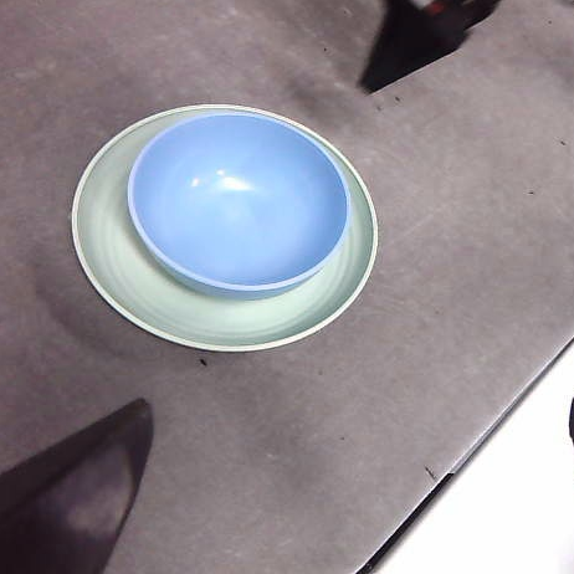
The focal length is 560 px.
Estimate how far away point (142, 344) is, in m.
0.353
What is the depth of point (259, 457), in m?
0.336
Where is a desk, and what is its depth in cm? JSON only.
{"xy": [503, 201], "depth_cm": 48.7}
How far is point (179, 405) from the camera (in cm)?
34.0
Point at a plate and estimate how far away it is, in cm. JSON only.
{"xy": [111, 268], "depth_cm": 35.8}
